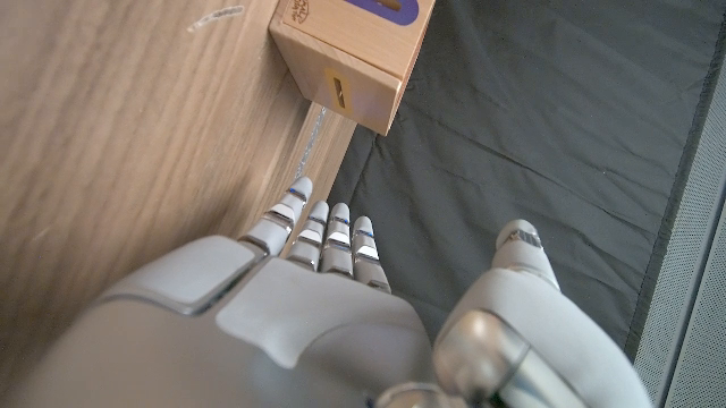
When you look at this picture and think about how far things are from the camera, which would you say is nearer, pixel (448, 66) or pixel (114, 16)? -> pixel (114, 16)
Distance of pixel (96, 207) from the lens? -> roughly 9.9 cm
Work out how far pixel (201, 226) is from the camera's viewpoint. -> roughly 16.8 cm
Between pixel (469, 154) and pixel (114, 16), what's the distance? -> roughly 62.4 cm
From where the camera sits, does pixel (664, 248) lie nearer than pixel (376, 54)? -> no
